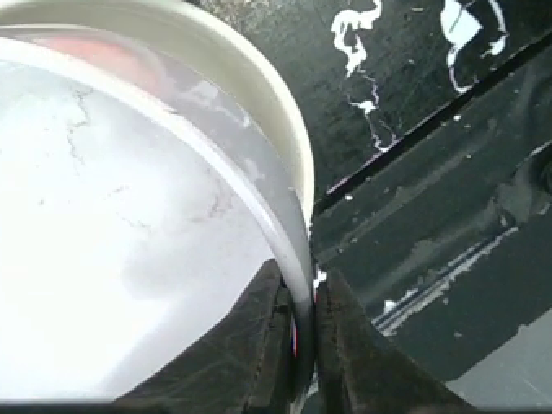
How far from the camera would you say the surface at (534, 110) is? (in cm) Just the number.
28.6
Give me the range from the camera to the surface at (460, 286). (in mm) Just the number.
311
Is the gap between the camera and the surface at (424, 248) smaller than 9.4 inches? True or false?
False.
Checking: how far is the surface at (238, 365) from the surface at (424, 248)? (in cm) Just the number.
22.0
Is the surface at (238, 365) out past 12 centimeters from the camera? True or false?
False.
